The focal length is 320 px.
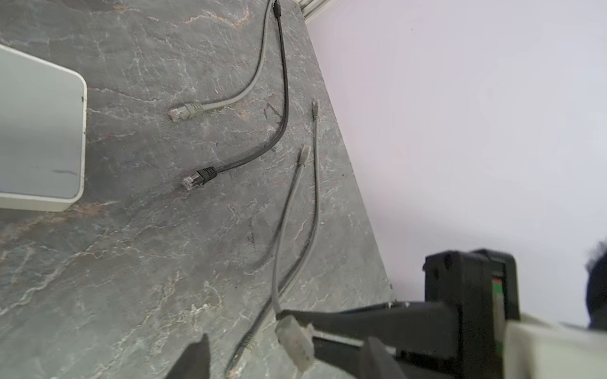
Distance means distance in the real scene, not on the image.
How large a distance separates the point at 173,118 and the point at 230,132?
8.7 cm

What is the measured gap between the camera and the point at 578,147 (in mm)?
572

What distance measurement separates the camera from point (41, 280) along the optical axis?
0.665 feet

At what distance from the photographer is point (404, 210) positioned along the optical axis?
0.707 m

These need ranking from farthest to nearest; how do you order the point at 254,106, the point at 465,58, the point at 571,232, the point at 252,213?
the point at 465,58, the point at 571,232, the point at 254,106, the point at 252,213

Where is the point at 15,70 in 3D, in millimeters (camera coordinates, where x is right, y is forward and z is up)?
(-203, 205, 79)

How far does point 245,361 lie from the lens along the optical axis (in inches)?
12.50

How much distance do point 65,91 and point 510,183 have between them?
0.685 m

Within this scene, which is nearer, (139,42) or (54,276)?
(54,276)

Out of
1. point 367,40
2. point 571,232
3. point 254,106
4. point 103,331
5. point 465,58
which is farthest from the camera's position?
point 367,40

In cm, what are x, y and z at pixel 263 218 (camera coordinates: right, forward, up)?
(-5.3, 40.4, -3.4)

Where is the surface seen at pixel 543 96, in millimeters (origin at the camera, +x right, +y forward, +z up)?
(413, 587, 152)

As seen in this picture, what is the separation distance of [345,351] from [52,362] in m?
0.191

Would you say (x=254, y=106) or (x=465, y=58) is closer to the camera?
(x=254, y=106)

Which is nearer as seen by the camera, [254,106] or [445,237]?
[254,106]

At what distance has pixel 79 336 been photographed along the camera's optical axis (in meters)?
0.212

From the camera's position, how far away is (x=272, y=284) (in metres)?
0.372

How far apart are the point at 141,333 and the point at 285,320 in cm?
15.6

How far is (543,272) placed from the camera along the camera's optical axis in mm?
610

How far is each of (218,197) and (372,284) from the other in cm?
35.8

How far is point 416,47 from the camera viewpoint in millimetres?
676

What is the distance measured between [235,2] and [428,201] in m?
0.513

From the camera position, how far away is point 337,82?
75.8 cm
